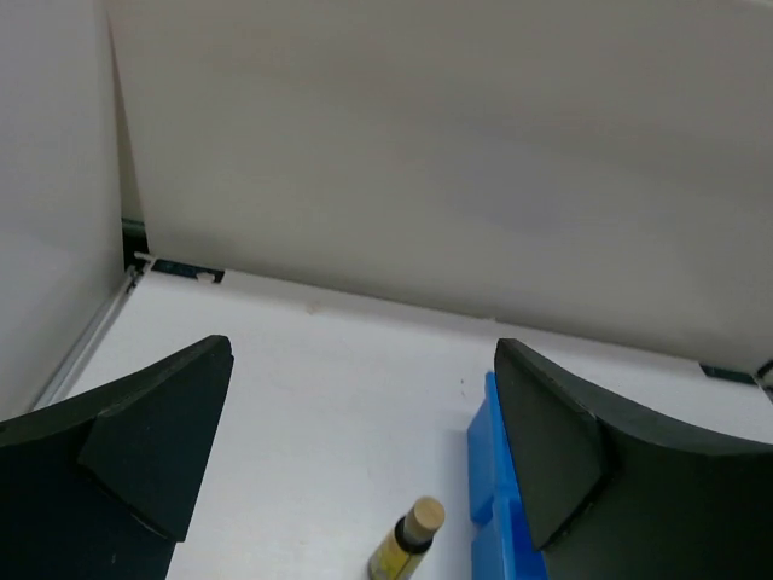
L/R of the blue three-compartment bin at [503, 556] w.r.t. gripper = Right
